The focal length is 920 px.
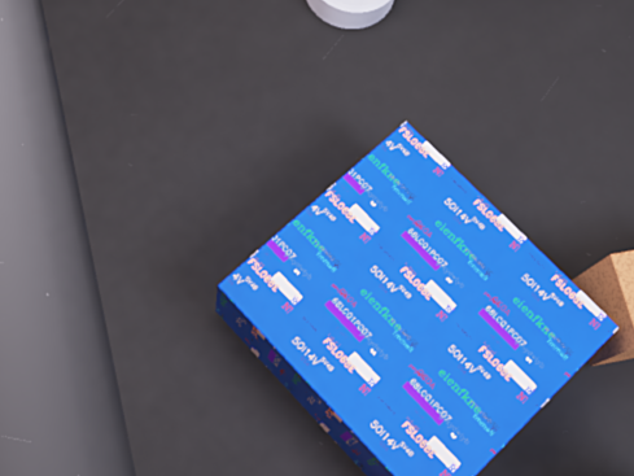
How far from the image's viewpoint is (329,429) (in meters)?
0.690

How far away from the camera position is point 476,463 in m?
0.632

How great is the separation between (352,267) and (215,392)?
0.147 m

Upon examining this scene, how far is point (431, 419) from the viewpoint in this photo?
63.8 cm

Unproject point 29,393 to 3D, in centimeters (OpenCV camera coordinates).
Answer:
(-9.3, 5.0, 29.2)

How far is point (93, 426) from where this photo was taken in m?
0.299

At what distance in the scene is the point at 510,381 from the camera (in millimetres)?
653

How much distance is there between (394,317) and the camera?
2.154 ft

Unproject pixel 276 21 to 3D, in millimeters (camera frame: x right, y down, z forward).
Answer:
(-35, -191, 810)

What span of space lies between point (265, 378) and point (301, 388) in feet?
0.182

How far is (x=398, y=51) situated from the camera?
81.5 centimetres

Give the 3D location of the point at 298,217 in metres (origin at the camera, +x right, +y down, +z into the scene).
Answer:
(-0.013, -0.015, 0.670)

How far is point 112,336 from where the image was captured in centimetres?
70.8

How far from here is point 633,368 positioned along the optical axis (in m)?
0.753
